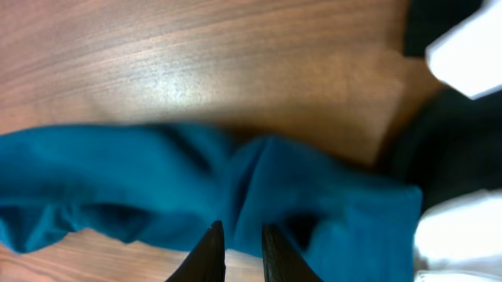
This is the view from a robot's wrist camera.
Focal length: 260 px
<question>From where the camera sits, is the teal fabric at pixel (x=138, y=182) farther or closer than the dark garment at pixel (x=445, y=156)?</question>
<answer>farther</answer>
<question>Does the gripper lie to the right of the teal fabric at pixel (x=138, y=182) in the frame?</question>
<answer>yes</answer>
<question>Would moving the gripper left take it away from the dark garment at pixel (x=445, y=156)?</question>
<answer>yes</answer>
